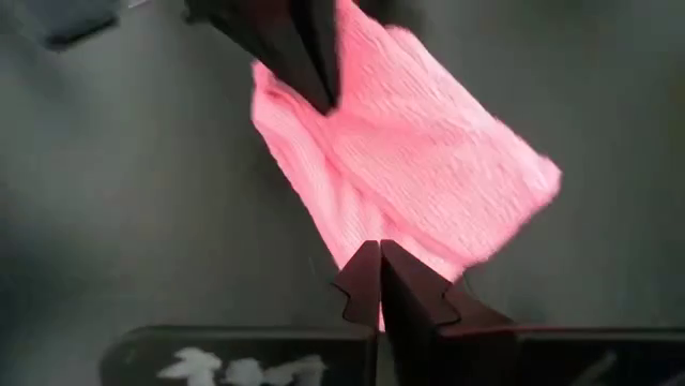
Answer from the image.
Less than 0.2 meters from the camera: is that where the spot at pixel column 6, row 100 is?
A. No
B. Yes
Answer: A.
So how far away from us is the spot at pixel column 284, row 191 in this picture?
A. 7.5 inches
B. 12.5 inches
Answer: A.
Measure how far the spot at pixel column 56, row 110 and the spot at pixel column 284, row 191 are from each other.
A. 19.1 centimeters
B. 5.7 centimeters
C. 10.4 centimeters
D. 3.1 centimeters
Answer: A.
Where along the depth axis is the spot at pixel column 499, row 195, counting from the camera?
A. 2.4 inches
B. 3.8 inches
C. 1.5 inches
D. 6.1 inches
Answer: D.
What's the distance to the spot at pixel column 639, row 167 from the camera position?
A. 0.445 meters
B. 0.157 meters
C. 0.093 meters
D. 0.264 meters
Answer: B.
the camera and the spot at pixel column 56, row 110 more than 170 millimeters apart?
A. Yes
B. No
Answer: A.
